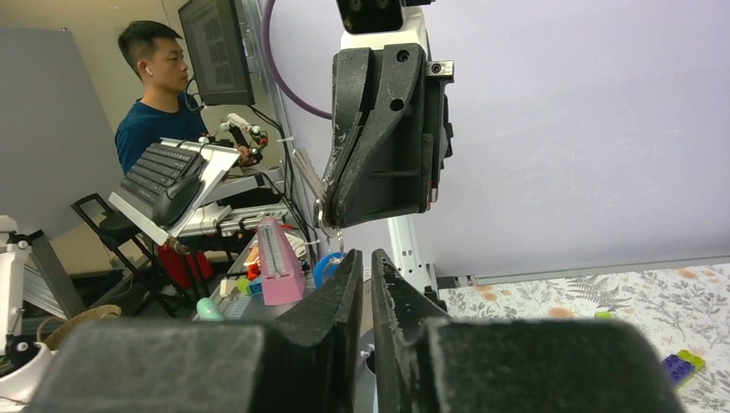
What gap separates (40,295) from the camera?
1.927 metres

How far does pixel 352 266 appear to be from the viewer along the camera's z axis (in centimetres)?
12.4

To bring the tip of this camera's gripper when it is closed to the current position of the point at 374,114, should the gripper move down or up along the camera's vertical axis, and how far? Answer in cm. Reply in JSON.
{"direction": "up", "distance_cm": 7.2}

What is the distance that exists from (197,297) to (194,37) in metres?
1.960

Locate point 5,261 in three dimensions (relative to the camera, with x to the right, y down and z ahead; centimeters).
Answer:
(-70.7, 9.8, 71.9)

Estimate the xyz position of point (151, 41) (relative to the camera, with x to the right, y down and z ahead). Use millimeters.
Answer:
(-734, -573, 1249)

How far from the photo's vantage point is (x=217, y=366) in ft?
0.111

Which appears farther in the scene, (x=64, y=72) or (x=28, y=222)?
(x=64, y=72)

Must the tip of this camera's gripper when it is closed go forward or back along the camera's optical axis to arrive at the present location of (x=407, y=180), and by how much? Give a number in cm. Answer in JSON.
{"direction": "forward", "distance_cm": 7.9}

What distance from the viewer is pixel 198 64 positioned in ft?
2.631

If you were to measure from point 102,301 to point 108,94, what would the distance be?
1.300 m

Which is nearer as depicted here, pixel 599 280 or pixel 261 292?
pixel 599 280

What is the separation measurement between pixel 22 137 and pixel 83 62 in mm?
654

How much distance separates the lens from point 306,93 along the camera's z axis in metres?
0.800

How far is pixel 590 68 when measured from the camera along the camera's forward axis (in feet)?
2.437

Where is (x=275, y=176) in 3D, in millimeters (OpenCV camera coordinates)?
(-215, -78, 858)

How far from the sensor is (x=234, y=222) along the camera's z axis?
1.405 m

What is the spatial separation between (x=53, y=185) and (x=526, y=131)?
228.4 centimetres

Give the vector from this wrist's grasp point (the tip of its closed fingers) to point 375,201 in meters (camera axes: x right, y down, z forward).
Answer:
(0.005, -0.023, 0.058)

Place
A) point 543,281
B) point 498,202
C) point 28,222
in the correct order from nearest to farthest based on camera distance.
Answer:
point 543,281, point 498,202, point 28,222

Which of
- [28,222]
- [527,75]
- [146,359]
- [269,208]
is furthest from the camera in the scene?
[28,222]

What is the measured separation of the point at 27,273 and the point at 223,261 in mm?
971

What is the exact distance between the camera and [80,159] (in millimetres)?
2087

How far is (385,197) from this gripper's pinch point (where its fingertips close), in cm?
7.5

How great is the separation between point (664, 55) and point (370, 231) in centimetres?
70.9

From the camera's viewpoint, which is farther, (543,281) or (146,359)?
(543,281)

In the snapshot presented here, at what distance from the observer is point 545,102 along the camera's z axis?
0.778 m
